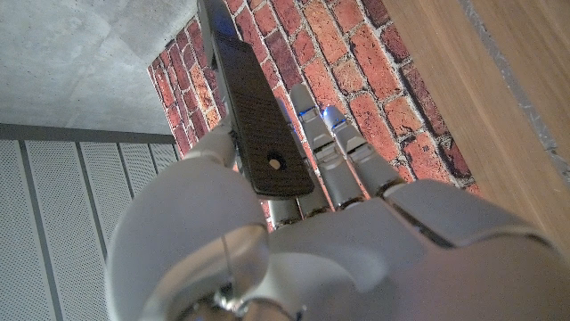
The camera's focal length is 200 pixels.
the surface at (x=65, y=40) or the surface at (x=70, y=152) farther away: the surface at (x=70, y=152)
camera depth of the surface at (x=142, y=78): 1013 mm
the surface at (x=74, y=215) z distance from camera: 1012 mm
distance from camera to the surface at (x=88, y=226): 1039 mm
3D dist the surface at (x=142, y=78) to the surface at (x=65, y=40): 293 mm
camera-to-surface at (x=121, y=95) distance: 1067 mm
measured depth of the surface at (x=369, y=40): 515 mm
